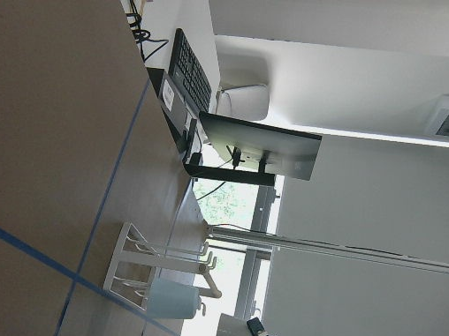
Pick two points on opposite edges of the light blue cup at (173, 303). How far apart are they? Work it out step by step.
Real span ~ 6.4 cm
Edge pixels: (171, 318), (177, 283)
Span in pixels = sqrt((177 - 171)**2 + (318 - 283)**2) = 36 px
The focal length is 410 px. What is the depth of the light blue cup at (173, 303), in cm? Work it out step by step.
Distance from the camera = focal length * real span / span in pixels = 410 * 6.4 / 36 = 72.9 cm
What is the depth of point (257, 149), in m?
1.188
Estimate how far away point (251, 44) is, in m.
2.316
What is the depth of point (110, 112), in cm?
65.6
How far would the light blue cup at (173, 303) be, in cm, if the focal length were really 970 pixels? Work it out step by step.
Distance from the camera = focal length * real span / span in pixels = 970 * 6.4 / 36 = 172.4 cm
